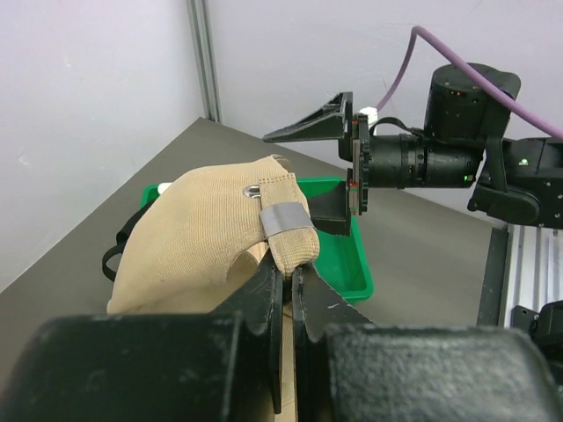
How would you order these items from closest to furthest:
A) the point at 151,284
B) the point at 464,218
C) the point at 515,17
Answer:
the point at 151,284 < the point at 515,17 < the point at 464,218

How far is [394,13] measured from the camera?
1.792 feet

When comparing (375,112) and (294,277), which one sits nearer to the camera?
(294,277)

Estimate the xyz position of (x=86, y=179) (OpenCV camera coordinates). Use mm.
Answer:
(-364, -58, 622)

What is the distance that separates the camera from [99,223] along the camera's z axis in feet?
2.116

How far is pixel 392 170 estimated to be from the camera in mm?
348

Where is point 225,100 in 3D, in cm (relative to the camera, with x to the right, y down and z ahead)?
(-14.8, -27.2, 84.0)

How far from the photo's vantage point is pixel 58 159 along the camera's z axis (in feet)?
1.829

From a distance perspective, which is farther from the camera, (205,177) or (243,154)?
(243,154)

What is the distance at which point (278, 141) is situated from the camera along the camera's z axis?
33.3cm

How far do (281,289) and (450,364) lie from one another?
2.80 inches

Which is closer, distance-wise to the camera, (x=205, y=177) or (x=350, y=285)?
(x=205, y=177)

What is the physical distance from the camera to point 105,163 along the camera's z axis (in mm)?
646

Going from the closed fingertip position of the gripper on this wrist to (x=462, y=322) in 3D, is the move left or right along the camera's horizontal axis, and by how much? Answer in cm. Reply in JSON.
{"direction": "right", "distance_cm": 1.6}

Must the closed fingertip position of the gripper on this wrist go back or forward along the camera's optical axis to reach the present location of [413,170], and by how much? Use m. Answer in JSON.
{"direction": "forward", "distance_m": 0.195}

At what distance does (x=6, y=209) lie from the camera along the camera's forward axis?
0.512 m

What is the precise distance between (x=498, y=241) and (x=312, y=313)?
2.324 feet

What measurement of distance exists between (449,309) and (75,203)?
26.62 inches

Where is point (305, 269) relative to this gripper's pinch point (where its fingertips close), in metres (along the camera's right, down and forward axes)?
(0.006, 0.000, -0.035)

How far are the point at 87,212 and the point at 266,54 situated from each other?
0.472m

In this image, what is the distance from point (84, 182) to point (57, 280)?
0.580ft

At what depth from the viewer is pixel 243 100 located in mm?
814

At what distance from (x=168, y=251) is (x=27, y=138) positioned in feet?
1.637

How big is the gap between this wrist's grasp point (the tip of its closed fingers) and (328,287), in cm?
5.2

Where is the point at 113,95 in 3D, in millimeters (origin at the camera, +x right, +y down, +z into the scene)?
(-307, -206, 605)

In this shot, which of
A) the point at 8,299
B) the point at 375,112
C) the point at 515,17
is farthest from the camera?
the point at 8,299

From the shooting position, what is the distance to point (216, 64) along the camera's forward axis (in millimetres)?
777
